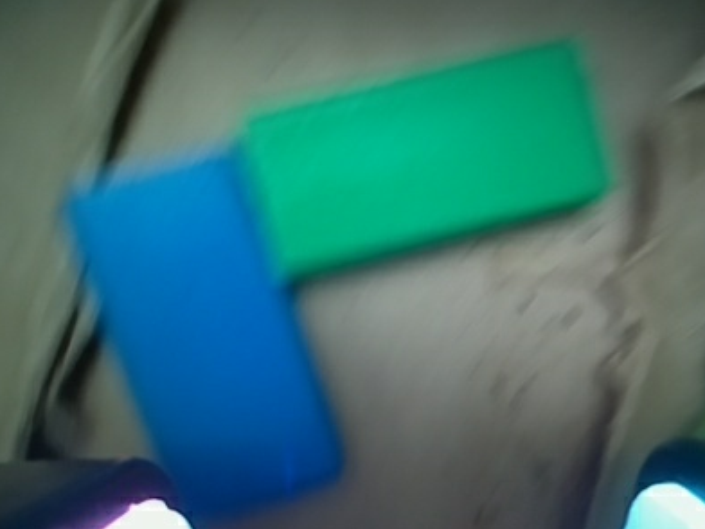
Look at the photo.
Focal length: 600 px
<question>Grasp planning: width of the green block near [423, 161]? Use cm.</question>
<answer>About 2.8 centimetres.</answer>
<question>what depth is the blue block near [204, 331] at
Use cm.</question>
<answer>About 9.5 centimetres from the camera.</answer>
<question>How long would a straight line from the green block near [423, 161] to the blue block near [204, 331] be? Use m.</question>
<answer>It's about 0.045 metres.</answer>
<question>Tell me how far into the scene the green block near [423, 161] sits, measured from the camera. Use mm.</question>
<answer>It's 98 millimetres away.</answer>
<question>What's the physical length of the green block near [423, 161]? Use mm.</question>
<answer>It comes to about 60 millimetres.</answer>
